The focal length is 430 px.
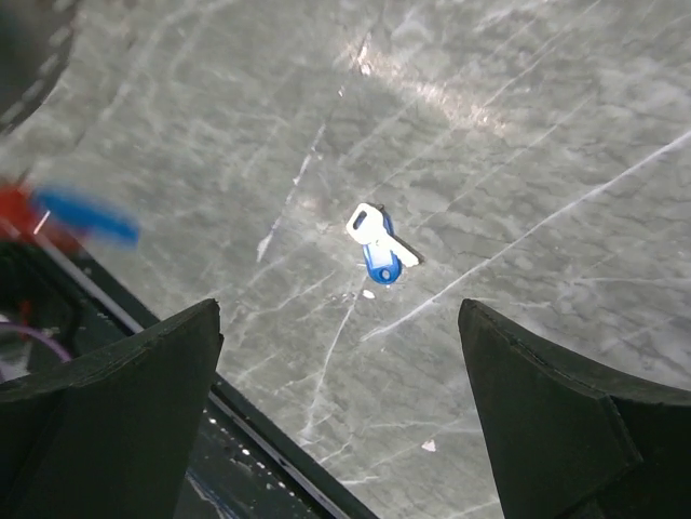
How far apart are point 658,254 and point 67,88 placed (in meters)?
0.472

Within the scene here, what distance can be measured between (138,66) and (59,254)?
204mm

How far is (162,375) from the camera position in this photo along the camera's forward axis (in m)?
0.103

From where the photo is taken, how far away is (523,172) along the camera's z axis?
0.773 ft

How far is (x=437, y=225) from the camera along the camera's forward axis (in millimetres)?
259

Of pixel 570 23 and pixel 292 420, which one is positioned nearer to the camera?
pixel 570 23

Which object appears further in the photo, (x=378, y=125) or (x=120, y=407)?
(x=378, y=125)

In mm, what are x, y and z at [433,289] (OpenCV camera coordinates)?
(50, 20, 264)

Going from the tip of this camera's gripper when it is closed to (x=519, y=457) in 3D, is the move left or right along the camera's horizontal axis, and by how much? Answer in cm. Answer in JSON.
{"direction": "right", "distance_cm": 4.3}

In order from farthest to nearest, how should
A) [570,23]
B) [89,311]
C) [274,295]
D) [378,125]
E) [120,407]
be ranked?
[89,311] → [274,295] → [378,125] → [570,23] → [120,407]

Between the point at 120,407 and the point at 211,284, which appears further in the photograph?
the point at 211,284

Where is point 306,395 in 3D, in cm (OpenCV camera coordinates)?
(-3.5, 10.1, 31.2)

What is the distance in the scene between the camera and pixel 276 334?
31.6 cm

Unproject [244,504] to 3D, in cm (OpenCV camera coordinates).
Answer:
(-9.0, 20.4, 34.7)

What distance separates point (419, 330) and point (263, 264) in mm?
123

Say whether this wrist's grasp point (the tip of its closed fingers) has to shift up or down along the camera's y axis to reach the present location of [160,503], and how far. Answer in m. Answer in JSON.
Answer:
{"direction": "down", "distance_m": 0.042}

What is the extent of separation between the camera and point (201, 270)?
1.115ft

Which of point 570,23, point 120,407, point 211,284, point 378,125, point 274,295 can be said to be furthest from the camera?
point 211,284

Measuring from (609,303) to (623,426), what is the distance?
195 mm

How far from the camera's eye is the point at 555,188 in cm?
23.0

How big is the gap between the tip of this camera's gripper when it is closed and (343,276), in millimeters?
139

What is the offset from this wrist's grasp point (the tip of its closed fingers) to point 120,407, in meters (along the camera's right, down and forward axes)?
(-0.042, 0.012, -0.064)

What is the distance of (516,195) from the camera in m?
0.239

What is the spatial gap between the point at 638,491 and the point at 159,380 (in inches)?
3.83

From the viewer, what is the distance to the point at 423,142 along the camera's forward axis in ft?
0.840

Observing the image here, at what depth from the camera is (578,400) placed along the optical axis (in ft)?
0.230

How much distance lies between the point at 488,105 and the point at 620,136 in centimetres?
6.9
